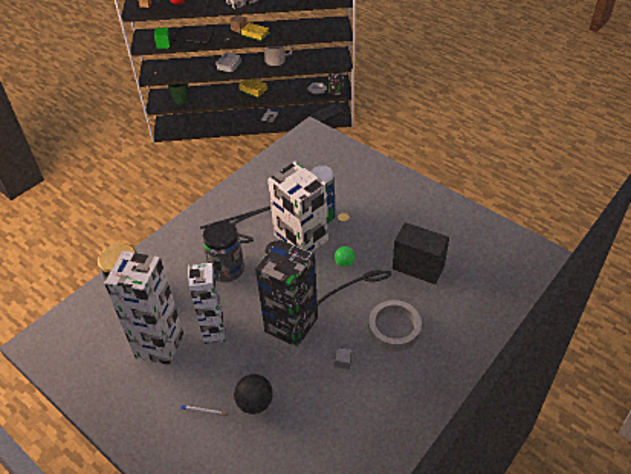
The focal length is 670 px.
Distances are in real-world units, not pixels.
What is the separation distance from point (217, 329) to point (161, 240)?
0.304m

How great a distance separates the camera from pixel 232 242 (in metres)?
1.311

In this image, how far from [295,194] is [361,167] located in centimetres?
34.3

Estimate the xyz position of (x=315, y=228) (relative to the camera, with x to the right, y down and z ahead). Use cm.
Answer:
(0.1, -1.8, 138.9)

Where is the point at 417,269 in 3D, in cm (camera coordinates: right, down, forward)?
(20.8, 6.6, 135.5)

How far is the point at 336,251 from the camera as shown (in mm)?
1386

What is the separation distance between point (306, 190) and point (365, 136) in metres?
1.583

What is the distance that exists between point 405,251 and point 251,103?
160.6 cm

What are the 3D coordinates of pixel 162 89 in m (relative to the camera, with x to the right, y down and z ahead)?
(-0.650, -0.629, 2.842)

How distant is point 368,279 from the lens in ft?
4.499

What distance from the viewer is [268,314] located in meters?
1.246

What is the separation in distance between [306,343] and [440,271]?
0.314 m

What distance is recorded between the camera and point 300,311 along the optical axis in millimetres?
1215

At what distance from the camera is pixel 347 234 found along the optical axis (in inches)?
57.55

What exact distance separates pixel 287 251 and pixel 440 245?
0.323 meters

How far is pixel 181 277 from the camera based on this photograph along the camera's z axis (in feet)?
4.591

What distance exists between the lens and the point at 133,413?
3.949 feet

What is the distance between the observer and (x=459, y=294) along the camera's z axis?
1346 millimetres
